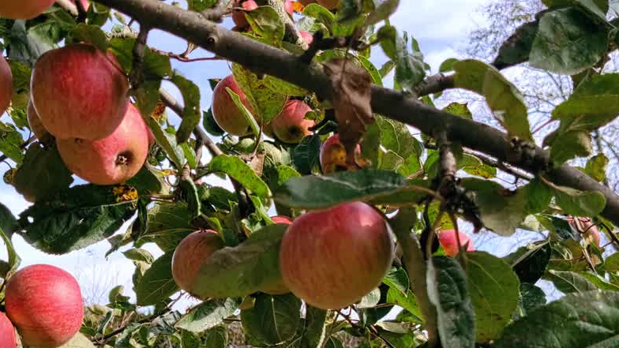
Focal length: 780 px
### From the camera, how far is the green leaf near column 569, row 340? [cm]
50.3cm

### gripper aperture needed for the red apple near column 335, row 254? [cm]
7.8cm

